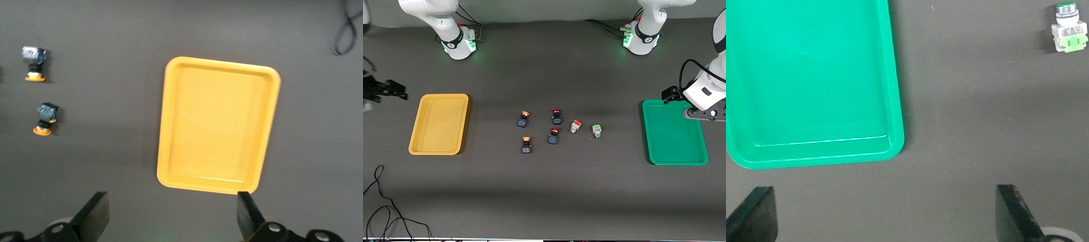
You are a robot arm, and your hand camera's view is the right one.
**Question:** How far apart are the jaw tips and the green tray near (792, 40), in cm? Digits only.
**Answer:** 40.7

